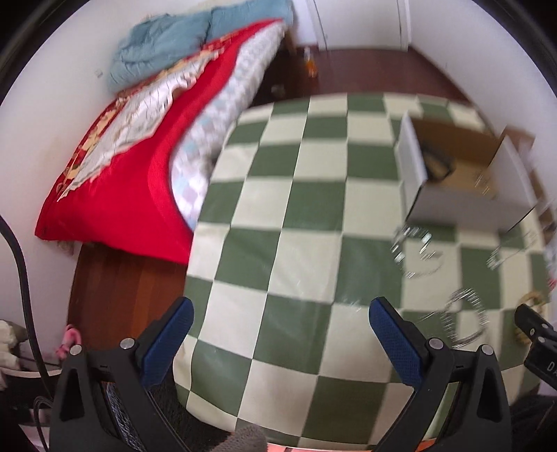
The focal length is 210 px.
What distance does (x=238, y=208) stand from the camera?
29.8 cm

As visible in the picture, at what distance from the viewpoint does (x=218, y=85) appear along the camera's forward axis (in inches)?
19.07

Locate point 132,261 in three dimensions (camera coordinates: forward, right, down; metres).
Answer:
(0.927, -0.777, 0.134)

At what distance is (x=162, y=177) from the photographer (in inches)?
13.35

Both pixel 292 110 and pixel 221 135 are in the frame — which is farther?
pixel 221 135

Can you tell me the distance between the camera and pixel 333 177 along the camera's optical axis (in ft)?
0.900

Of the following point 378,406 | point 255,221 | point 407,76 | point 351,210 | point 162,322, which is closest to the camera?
point 162,322

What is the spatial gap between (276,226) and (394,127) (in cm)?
25.5

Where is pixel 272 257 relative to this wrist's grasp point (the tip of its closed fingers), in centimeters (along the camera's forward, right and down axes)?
(12.1, -0.8, -1.0)

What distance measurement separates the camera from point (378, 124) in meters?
0.294

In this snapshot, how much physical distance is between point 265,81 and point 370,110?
142.5cm

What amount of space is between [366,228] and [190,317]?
0.674 feet

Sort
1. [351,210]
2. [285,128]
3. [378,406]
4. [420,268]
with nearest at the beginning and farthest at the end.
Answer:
[378,406] → [420,268] → [351,210] → [285,128]

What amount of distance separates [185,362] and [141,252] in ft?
1.818

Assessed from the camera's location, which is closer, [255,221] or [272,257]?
[272,257]

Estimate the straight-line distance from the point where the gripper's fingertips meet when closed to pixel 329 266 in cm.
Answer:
11.2

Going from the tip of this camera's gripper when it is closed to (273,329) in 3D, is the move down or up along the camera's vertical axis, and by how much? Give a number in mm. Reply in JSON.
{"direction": "down", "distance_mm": 67}

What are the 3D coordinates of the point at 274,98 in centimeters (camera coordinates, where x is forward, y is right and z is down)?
(117.1, -3.3, -88.0)

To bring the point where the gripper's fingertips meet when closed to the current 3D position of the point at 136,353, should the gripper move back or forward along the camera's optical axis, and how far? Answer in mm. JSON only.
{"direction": "back", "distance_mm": 74}

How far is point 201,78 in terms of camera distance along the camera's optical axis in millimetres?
530

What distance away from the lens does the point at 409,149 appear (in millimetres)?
195

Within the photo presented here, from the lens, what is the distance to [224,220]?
0.296 meters

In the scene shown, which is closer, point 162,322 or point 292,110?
point 162,322

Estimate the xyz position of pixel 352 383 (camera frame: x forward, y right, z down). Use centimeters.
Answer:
(16.9, 7.3, 14.9)

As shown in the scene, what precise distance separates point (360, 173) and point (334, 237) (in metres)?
0.100

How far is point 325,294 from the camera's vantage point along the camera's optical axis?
217 mm

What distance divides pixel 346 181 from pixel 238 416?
0.324 m
